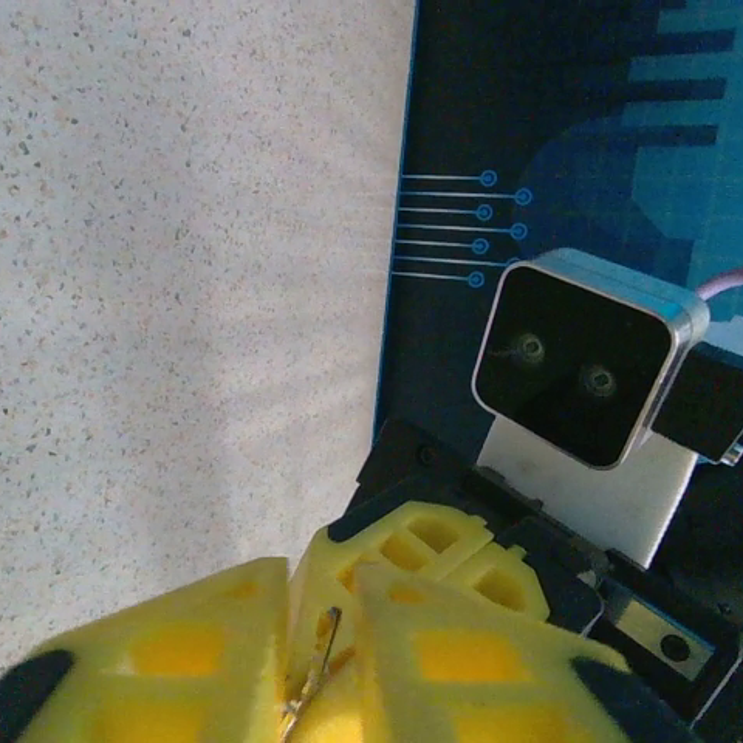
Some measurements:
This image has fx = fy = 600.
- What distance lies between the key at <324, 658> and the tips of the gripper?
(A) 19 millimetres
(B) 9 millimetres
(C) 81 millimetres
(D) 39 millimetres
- (A)
